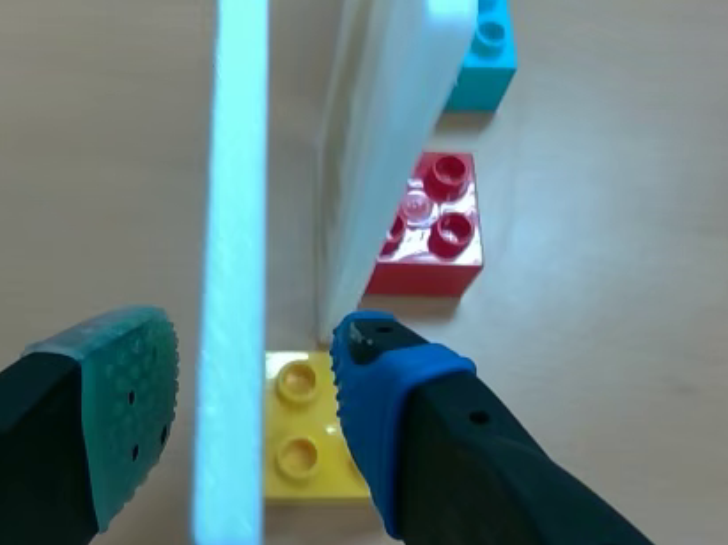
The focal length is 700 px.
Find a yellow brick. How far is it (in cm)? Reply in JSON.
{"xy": [305, 437], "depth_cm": 16.1}
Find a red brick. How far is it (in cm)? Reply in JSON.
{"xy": [433, 223], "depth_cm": 17.1}
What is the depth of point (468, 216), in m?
0.17
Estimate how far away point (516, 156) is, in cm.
20.1
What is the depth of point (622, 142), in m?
0.20
